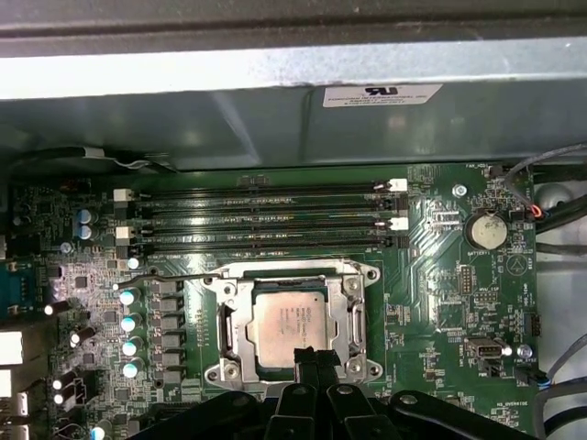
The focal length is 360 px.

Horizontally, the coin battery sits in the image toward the right.
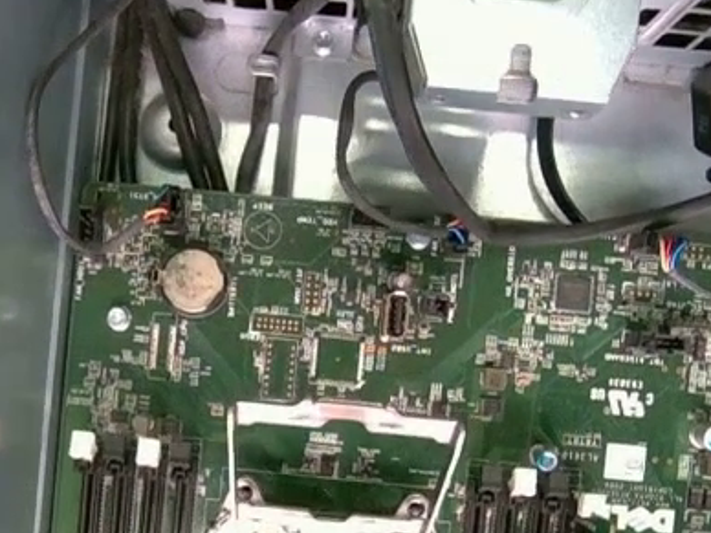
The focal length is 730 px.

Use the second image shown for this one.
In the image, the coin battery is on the left.
